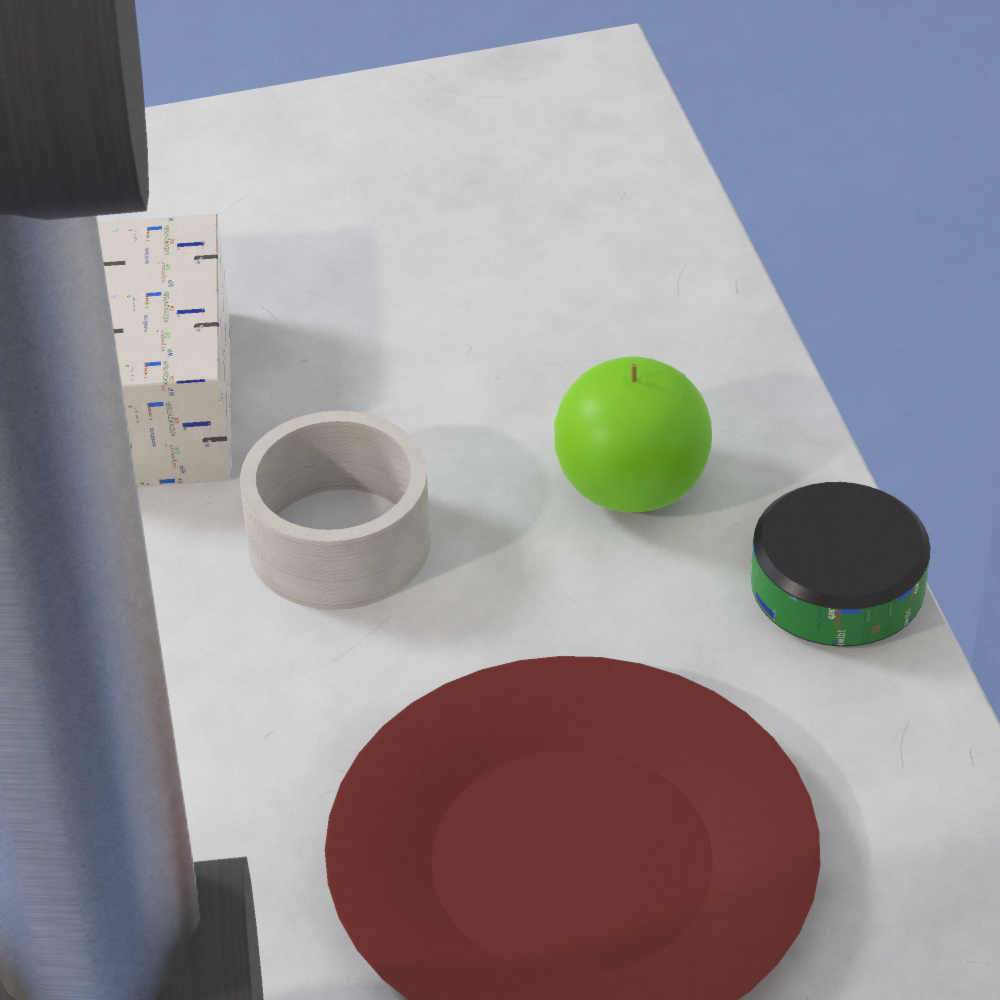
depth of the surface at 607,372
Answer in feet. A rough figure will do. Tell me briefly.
It's roughly 4 ft from the lens.
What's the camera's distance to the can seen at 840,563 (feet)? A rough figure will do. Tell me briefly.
Maybe 4 ft.
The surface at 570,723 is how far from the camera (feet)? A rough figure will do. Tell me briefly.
About 4 ft.
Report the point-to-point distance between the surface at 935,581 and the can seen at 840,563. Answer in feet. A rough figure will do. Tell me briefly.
4 ft
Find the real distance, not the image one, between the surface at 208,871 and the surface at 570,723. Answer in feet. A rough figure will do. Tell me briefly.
Best guess: 1 ft.
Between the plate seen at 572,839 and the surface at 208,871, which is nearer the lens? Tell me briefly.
The surface at 208,871 is closer.
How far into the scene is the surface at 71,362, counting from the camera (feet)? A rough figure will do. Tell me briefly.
3 ft.
